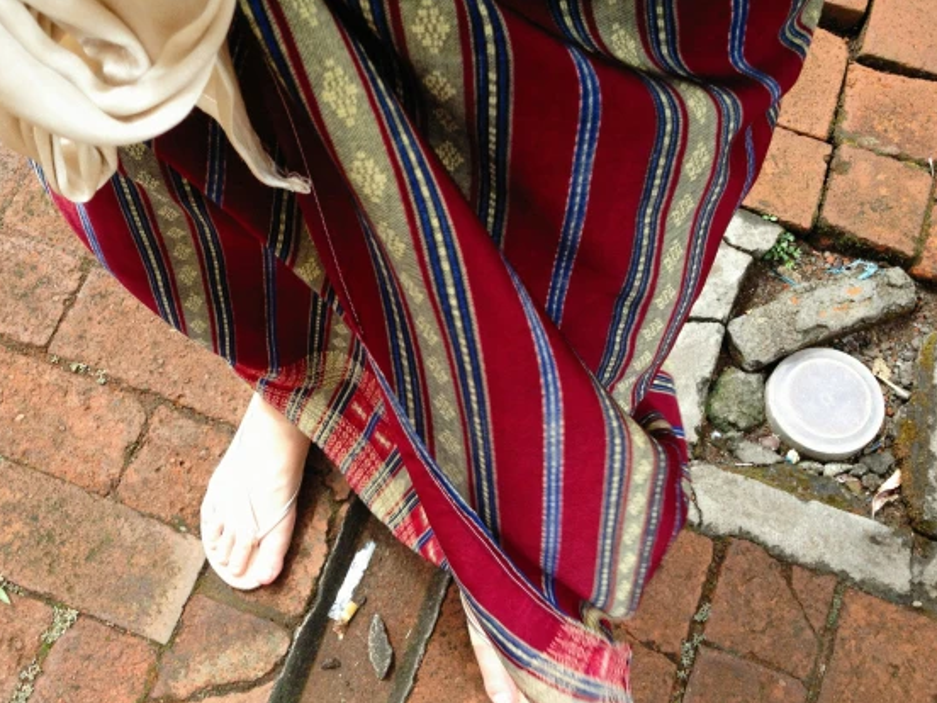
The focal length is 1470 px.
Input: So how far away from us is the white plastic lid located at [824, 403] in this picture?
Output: about 132 centimeters
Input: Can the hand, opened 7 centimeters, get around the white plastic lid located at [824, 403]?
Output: no
